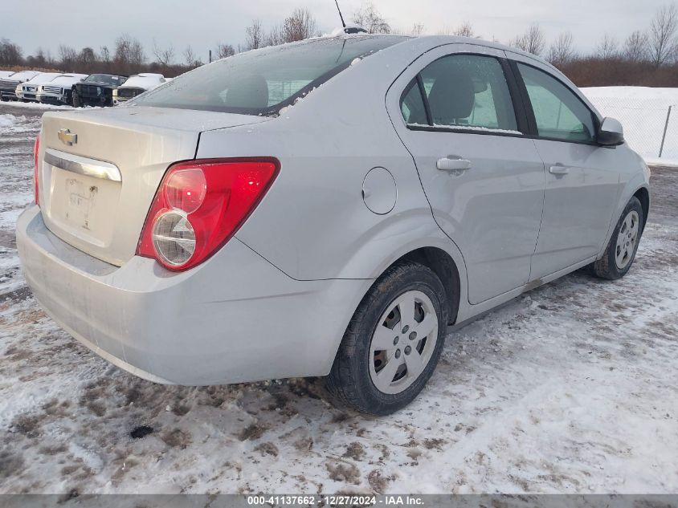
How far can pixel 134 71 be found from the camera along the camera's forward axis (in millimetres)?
54767

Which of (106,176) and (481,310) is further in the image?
(481,310)

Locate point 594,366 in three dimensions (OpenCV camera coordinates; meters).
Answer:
(1.36, 0.60, 2.84)

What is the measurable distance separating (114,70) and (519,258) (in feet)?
207

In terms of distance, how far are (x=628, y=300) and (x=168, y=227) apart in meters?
3.42

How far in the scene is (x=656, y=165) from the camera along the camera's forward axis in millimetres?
13634

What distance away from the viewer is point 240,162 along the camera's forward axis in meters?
1.72

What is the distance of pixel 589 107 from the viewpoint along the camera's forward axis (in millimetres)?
3586

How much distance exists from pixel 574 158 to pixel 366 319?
6.37 feet

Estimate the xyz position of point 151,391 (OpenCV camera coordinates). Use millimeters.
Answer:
(-875, 641, 2483)

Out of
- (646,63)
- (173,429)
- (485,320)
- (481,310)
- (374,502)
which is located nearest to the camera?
(374,502)

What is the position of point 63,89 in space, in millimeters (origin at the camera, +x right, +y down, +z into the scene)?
(-13133, -7862, 25402)

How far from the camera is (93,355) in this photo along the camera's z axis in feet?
9.07

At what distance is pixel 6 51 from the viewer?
69661 mm

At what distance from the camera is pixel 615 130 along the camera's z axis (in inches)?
136

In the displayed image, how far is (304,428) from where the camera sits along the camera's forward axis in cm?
226

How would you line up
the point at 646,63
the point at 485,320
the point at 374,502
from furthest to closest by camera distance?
the point at 646,63 > the point at 485,320 > the point at 374,502

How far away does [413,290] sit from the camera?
2304 mm

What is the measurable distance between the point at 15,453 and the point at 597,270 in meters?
3.96

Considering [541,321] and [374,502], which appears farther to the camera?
[541,321]

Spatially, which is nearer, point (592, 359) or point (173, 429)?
point (173, 429)

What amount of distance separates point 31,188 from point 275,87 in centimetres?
598

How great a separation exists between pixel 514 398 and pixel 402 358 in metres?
0.61
